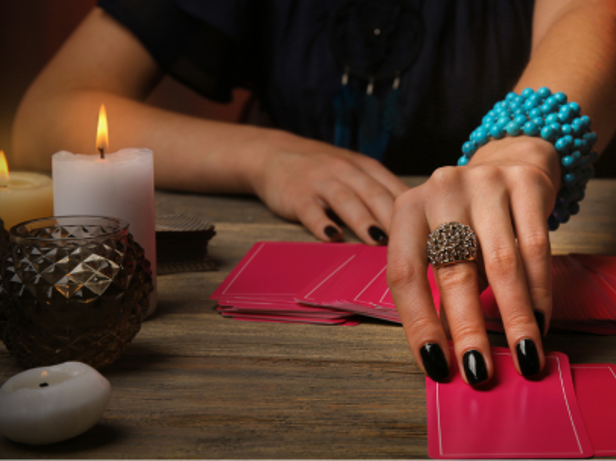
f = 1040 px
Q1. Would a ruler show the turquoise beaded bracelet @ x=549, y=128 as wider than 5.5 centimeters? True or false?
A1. True.

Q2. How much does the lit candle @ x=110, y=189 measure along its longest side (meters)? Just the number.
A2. 0.107

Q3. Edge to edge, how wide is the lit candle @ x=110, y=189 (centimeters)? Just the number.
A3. 6.7

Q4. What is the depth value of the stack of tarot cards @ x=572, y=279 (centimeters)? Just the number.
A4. 68.2

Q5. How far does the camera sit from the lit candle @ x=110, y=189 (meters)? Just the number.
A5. 0.612

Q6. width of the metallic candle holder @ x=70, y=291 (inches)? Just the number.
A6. 3.4

